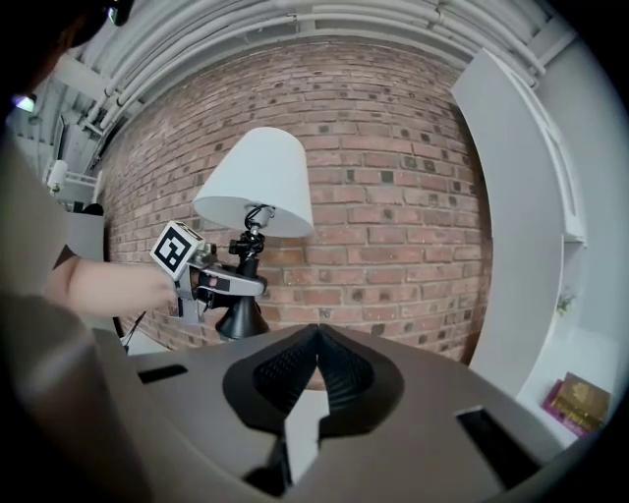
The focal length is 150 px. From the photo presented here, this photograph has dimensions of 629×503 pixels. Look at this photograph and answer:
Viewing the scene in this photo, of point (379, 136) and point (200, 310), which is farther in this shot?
point (379, 136)

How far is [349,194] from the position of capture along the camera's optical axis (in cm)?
41.5

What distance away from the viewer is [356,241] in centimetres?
41.9

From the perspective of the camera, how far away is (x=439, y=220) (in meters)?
0.399

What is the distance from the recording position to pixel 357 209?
416 millimetres

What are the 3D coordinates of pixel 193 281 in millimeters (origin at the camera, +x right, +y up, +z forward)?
(-199, -46, 192)

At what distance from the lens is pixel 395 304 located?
16.41 inches

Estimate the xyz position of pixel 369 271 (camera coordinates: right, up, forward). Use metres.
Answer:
(0.146, -0.056, 0.419)

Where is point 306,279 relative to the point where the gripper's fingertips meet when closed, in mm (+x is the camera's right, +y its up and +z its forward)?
(-30, -27, 324)

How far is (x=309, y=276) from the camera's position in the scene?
430 mm

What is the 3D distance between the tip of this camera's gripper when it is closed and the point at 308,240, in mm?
333

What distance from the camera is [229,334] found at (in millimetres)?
222

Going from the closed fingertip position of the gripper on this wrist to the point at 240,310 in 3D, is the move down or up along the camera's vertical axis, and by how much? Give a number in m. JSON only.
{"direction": "down", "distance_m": 0.051}

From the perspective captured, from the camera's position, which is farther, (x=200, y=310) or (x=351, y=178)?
(x=351, y=178)

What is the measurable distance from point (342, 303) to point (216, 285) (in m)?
0.336

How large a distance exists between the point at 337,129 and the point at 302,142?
0.420ft

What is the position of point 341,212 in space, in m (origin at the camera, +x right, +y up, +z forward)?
(0.066, 0.115, 0.419)

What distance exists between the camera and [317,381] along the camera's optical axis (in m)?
0.435

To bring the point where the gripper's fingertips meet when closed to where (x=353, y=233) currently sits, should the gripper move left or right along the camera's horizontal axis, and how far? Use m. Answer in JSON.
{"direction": "right", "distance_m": 0.106}

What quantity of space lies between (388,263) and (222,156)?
68.0 cm

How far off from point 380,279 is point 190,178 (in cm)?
79.2

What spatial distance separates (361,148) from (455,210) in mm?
383

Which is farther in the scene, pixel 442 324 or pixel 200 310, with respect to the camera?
pixel 442 324

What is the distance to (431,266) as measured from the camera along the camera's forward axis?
15.98 inches

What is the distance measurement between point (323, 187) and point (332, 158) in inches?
3.96
